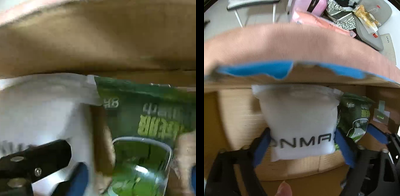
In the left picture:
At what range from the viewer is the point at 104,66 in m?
0.147

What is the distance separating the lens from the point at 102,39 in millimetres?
94

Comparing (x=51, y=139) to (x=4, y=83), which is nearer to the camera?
(x=51, y=139)

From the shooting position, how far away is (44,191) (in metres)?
0.135

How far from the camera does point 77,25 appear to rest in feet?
0.258

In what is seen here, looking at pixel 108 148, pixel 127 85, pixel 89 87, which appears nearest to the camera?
pixel 127 85

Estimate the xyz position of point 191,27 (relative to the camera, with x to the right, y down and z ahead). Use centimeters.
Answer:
(4.0, -3.4, 7.0)

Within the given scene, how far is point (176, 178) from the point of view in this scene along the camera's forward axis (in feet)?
0.460

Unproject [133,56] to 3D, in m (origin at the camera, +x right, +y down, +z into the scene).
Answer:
(0.023, -0.028, 0.120)

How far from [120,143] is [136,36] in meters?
0.064

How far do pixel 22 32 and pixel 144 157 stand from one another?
9.9cm

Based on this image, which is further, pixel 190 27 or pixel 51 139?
pixel 51 139

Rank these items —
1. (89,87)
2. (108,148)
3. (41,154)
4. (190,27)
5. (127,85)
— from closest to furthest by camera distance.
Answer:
(190,27), (41,154), (127,85), (89,87), (108,148)

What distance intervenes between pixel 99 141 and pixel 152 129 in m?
0.072

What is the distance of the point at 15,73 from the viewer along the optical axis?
0.154m

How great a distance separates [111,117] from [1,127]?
0.333 ft

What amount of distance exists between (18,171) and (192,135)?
0.448ft

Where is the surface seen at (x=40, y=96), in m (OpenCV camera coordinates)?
(-0.046, -0.002, 0.138)

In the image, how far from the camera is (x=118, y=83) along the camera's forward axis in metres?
0.117

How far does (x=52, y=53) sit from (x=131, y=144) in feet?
0.250

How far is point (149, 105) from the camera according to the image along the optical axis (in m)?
0.106

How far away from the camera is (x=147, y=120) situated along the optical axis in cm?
10.4
